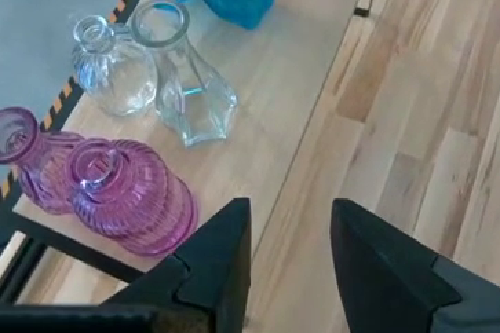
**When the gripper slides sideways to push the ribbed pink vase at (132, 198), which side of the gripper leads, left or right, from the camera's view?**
left

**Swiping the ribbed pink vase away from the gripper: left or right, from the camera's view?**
left

